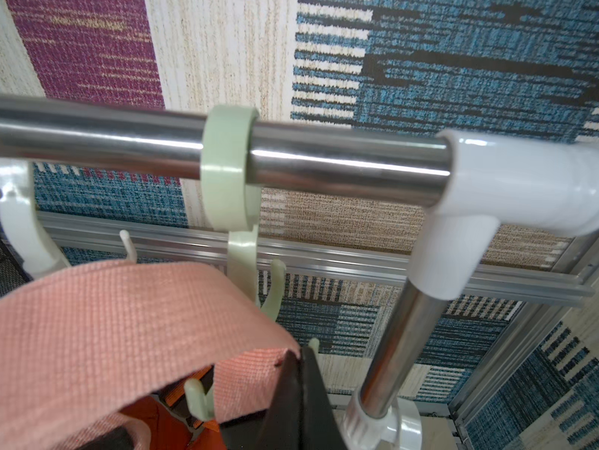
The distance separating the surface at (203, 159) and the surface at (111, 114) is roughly 1.5 in.
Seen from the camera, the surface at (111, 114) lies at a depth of 3.4 in.
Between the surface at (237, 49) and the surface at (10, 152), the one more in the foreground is the surface at (10, 152).
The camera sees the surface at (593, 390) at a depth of 13.4 in.
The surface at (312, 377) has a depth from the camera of 3.1 in.
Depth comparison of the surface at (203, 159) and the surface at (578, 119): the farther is the surface at (578, 119).
